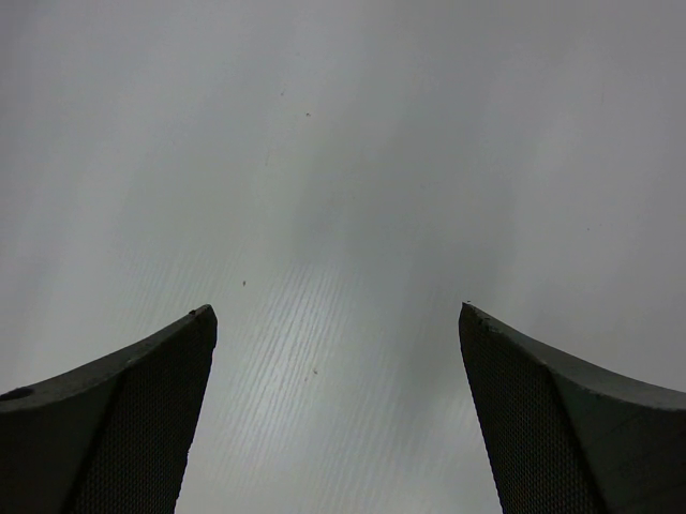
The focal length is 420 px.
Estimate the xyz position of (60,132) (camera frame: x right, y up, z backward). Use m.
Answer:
(-0.249, 0.116, -0.359)

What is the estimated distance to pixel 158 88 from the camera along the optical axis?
13.63 inches

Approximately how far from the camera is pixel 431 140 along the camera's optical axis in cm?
29.5

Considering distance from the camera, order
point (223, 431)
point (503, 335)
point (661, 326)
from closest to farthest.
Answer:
point (503, 335) < point (661, 326) < point (223, 431)

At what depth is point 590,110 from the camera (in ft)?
0.91

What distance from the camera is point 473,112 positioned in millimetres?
292

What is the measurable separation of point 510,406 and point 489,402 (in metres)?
0.01

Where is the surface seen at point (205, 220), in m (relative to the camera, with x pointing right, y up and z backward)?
(-0.109, 0.034, -0.321)

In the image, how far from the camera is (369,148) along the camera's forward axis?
11.93 inches

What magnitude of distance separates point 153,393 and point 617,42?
341mm

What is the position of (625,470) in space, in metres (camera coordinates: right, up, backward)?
(0.042, -0.031, -0.064)

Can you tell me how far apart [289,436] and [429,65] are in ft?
0.92

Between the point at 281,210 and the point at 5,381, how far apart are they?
260 millimetres

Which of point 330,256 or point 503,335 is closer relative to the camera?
point 503,335

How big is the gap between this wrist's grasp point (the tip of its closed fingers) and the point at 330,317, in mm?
142

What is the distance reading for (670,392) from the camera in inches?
3.11

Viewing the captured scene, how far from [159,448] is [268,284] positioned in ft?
0.66

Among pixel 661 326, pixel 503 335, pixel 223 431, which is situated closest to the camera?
pixel 503 335

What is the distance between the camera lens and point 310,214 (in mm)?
305

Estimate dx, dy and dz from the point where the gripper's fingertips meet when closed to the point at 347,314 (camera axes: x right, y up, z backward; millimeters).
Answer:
(3, -13, -139)

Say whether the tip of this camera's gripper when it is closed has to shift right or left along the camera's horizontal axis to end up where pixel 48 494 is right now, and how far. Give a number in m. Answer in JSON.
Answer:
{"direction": "left", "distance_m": 0.046}

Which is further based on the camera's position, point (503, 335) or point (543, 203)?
point (543, 203)

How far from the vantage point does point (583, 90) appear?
28.0 centimetres

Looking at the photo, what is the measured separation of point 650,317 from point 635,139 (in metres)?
0.11

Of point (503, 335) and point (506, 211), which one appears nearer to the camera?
point (503, 335)

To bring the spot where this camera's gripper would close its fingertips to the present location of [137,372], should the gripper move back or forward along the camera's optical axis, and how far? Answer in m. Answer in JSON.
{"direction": "back", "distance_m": 0.057}

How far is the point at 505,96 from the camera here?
28.9 centimetres
